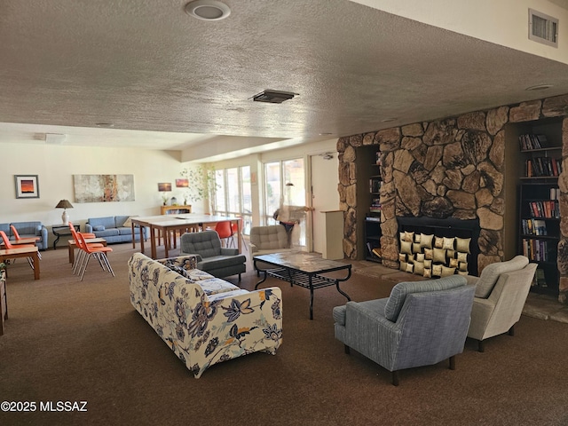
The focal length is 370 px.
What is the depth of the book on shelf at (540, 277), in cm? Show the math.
Edges: (541, 268), (541, 287)
Actual size ≈ 22.8 cm
Size in the image = 287 - 268 = 19 px
Distance = focal length × actual size / size in the image = 370 × 22.8 / 19 = 444.0 cm
